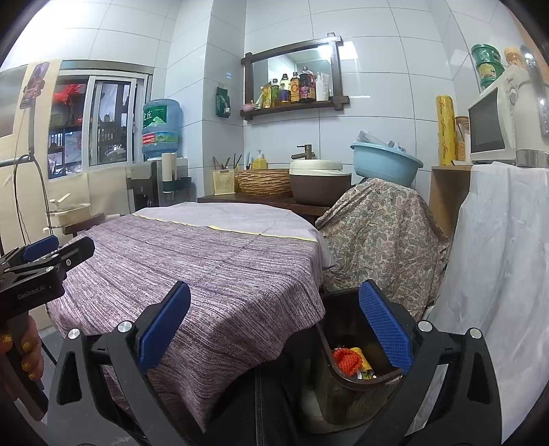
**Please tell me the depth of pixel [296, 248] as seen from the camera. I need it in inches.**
The depth is 17 inches.

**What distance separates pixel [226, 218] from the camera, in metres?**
Around 0.65 metres.

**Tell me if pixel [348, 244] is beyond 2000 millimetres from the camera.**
No.

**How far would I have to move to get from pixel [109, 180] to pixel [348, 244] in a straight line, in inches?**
That's roughly 57 inches.

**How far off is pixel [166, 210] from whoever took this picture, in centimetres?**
The depth is 77 centimetres.

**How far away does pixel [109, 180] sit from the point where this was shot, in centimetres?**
Close to 105 centimetres.

